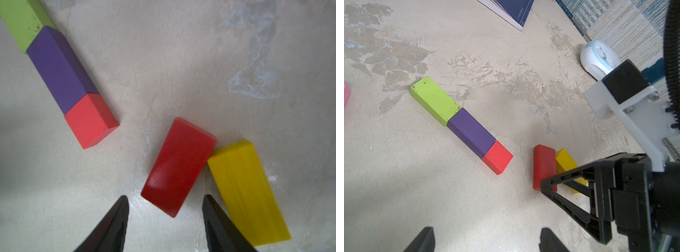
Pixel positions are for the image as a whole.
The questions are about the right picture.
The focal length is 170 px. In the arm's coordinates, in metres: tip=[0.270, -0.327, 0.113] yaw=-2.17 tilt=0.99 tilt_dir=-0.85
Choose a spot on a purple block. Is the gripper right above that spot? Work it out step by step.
Purple block: at (471, 131)
Going straight down, the gripper lands at: (457, 235)
Error right in the picture ≈ 0.007 m
Error up in the picture ≈ 0.111 m
Picture right, in the arm's axes = (cos(yaw), sin(yaw)) = (cos(-2.17), sin(-2.17)) = (-0.564, -0.826)
Picture up, in the arm's axes = (-sin(yaw), cos(yaw)) = (0.826, -0.564)
Move = error right × picture right + error up × picture up = 0.007 × (-0.564, -0.826) + 0.111 × (0.826, -0.564) = (0.088, -0.068) m
Goal = tip + move = (0.270, -0.327) + (0.088, -0.068) = (0.358, -0.395) m
Length of the move = √(0.088² + (-0.068)²) = 0.111 m
Lined up (within 0.02 m)? 0.111 ≥ 0.02, so no
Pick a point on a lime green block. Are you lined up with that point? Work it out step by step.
Lime green block: at (434, 103)
Going straight down, the gripper lands at: (457, 235)
Error right in the picture ≈ -0.043 m
Error up in the picture ≈ 0.139 m
Picture right, in the arm's axes = (cos(yaw), sin(yaw)) = (cos(-2.17), sin(-2.17)) = (-0.564, -0.826)
Picture up, in the arm's axes = (-sin(yaw), cos(yaw)) = (0.826, -0.564)
Move = error right × picture right + error up × picture up = -0.043 × (-0.564, -0.826) + 0.139 × (0.826, -0.564) = (0.139, -0.043) m
Goal = tip + move = (0.270, -0.327) + (0.139, -0.043) = (0.409, -0.370) m
Length of the move = √(0.139² + (-0.043)²) = 0.145 m
Lined up (within 0.02 m)? 0.145 ≥ 0.02, so no
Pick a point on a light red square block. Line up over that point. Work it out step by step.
Light red square block: at (497, 157)
Going straight down, the gripper lands at: (457, 235)
Error right in the picture ≈ 0.042 m
Error up in the picture ≈ 0.083 m
Picture right, in the arm's axes = (cos(yaw), sin(yaw)) = (cos(-2.17), sin(-2.17)) = (-0.564, -0.826)
Picture up, in the arm's axes = (-sin(yaw), cos(yaw)) = (0.826, -0.564)
Move = error right × picture right + error up × picture up = 0.042 × (-0.564, -0.826) + 0.083 × (0.826, -0.564) = (0.045, -0.082) m
Goal = tip + move = (0.270, -0.327) + (0.045, -0.082) = (0.315, -0.409) m
Length of the move = √(0.045² + (-0.082)²) = 0.094 m
Lined up before the move (within 0.02 m)? 0.094 ≥ 0.02, so no
